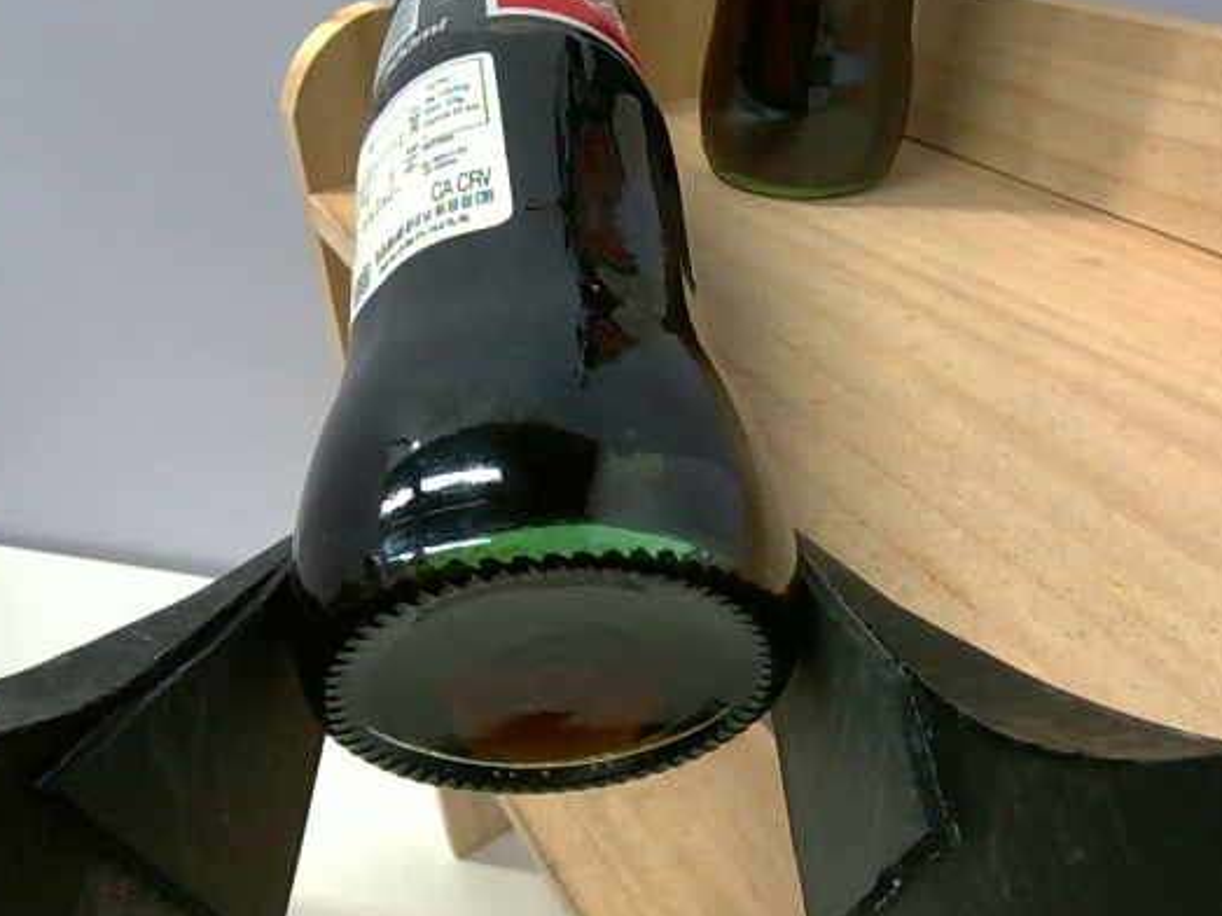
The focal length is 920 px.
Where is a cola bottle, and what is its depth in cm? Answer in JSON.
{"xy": [807, 82], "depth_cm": 25.8}
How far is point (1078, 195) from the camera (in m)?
0.264
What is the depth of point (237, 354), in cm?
60.0
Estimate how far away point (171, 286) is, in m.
0.578
